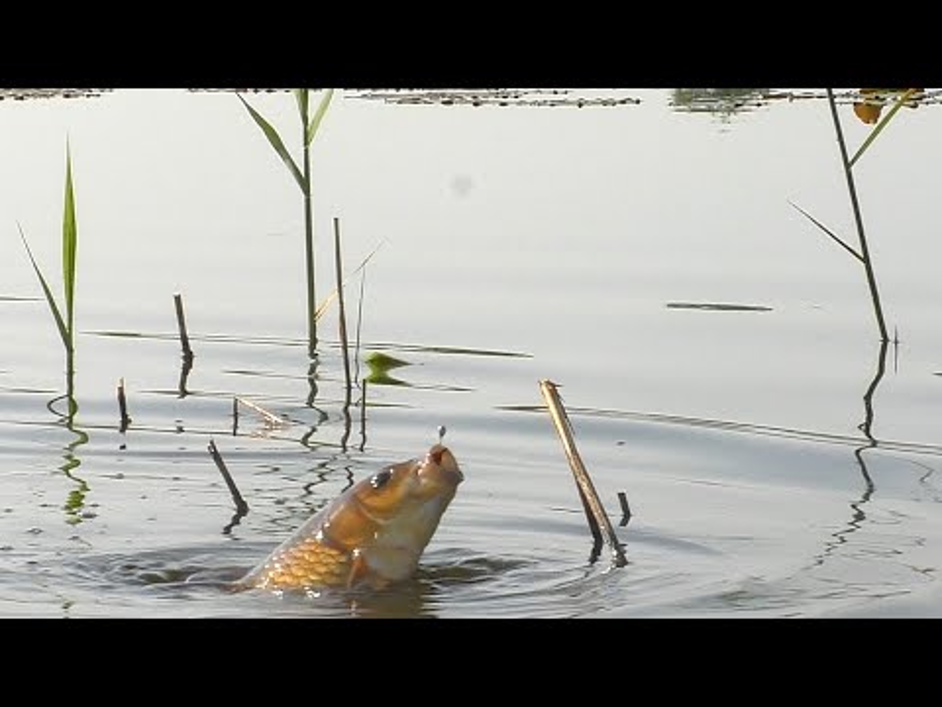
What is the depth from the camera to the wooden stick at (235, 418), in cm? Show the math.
Opposite edges: (235, 397), (235, 435)
Physical size parallel to the image plane ≈ 12.6 cm
Size in the image = 435 − 397 = 38 px
Focal length ≈ 2110 px
Distance = focal length × physical size / size in the image = 2110 × 12.6 / 38 = 699.6 cm
